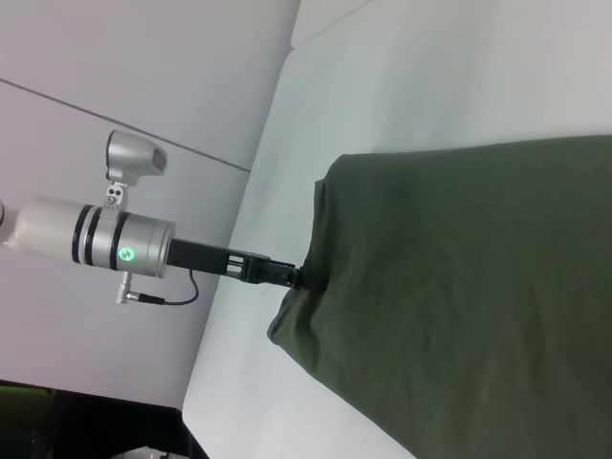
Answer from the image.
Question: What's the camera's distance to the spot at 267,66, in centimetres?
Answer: around 97.0 cm

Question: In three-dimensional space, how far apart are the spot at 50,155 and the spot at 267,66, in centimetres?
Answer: around 36.8 cm

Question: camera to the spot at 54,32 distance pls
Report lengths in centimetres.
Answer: around 83.5 cm

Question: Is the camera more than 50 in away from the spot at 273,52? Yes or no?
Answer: no

